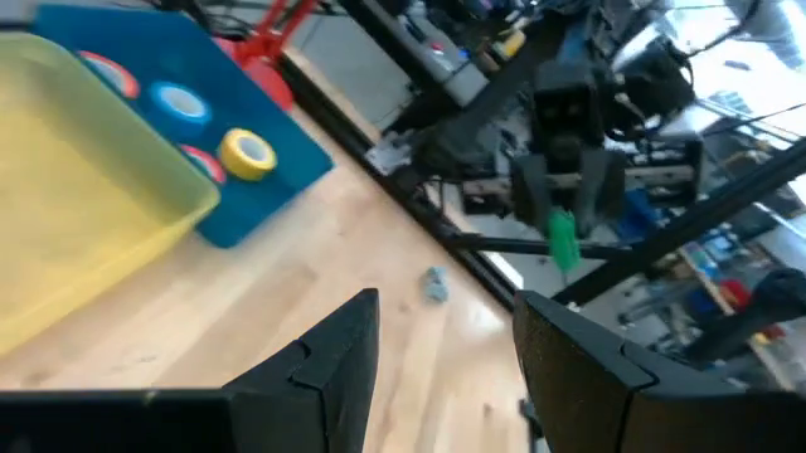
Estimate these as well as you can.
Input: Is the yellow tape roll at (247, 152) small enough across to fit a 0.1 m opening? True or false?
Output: True
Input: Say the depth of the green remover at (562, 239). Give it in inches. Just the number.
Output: 10.3
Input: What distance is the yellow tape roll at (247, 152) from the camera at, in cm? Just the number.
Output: 47.2
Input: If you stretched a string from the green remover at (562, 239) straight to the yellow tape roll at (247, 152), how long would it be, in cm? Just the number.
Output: 36.7
